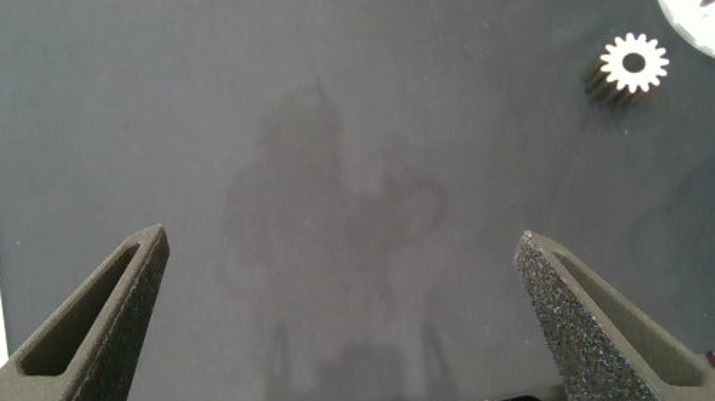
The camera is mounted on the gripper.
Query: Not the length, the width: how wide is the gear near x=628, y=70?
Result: 41 millimeters
